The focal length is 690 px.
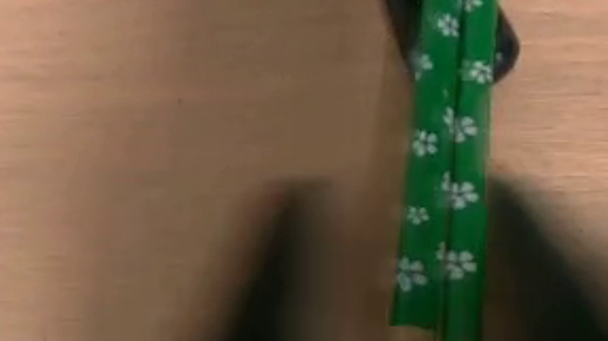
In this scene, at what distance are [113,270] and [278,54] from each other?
2.33 inches

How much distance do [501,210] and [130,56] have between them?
0.092 meters

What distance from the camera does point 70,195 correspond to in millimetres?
153

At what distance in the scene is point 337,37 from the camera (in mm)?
158

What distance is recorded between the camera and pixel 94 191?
153 millimetres

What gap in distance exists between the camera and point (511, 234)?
0.373ft

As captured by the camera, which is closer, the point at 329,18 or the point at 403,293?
the point at 403,293

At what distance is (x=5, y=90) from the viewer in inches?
6.40

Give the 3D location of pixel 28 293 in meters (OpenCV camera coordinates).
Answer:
(-0.057, 0.026, 0.148)

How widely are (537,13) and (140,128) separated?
92 millimetres

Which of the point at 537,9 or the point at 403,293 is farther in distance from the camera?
the point at 537,9

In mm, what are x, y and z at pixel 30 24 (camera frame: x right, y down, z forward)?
(-63, -34, 168)

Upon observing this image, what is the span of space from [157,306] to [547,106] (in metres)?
0.092

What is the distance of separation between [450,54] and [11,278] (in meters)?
0.102

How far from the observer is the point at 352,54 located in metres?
0.157

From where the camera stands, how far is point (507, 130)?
146 millimetres

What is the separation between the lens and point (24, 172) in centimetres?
15.6

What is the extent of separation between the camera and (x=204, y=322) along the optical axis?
0.462ft

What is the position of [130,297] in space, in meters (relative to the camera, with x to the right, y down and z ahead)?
(-0.036, 0.026, 0.145)
